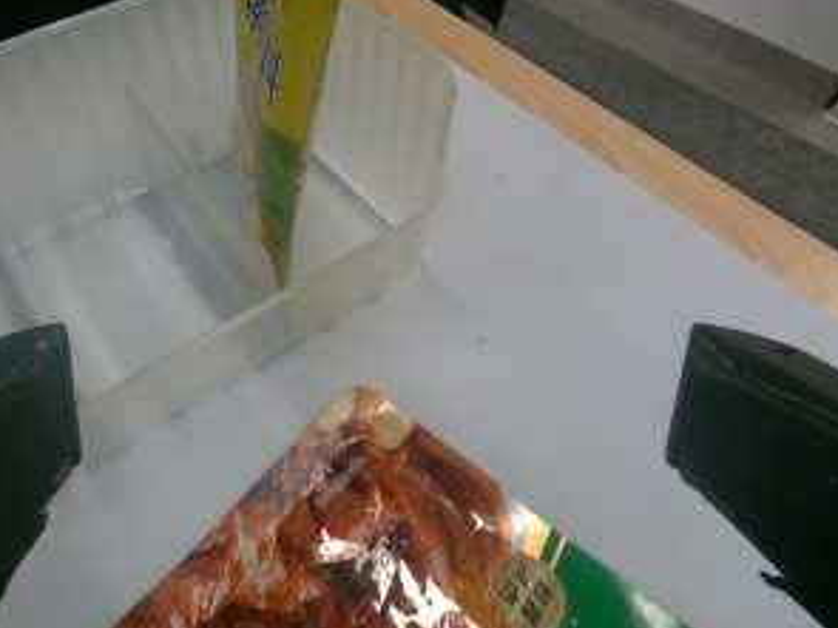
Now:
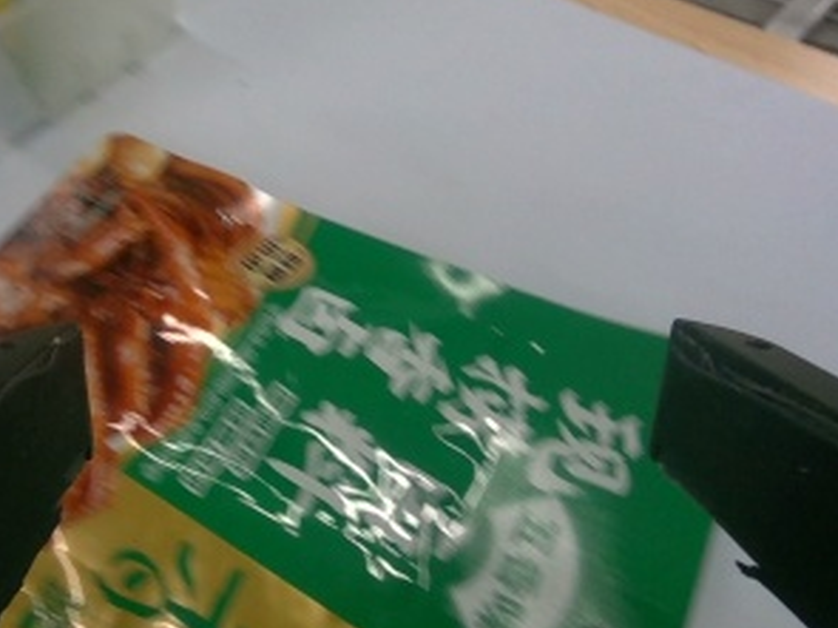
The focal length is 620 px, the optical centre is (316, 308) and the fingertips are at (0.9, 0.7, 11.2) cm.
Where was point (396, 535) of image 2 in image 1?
out of view
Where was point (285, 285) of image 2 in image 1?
out of view
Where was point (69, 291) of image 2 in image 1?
[321, 579]
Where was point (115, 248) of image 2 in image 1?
[365, 534]
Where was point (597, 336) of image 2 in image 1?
out of view
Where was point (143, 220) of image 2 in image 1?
[395, 507]
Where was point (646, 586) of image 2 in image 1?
out of view
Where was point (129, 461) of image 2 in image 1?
out of view
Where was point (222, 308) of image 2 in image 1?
out of view
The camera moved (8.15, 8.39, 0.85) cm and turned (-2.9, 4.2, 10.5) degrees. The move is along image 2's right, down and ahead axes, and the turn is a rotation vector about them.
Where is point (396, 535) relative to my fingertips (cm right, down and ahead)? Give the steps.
Same point in image 1: out of view, so can't triangulate
Depth ≈ 14.9 cm
Right of the camera = (x − centre x) × depth / focal length = (396 − 316) × 14.9 / 620 = 1.9 cm
Down from the camera = (y − centre y) × depth / focal length = (535 − 308) × 14.9 / 620 = 5.5 cm
Offset = (right, down, depth) − fingertips = (1.9, 5.5, 14.9) − (0.9, 0.7, 11.2) = (1.0, 4.8, 3.7) cm
Between the fingers? no
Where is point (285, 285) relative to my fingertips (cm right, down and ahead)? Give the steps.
Same point in image 1: out of view, so can't triangulate
Depth ≈ 19.1 cm
Right of the camera = (x − centre x) × depth / focal length = (285 − 316) × 19.1 / 620 = -1.0 cm
Down from the camera = (y − centre y) × depth / focal length = (285 − 308) × 19.1 / 620 = -0.7 cm
Offset = (right, down, depth) − fingertips = (-1.0, -0.7, 19.1) − (0.9, 0.7, 11.2) = (-1.9, -1.4, 7.9) cm
Between the fingers? no
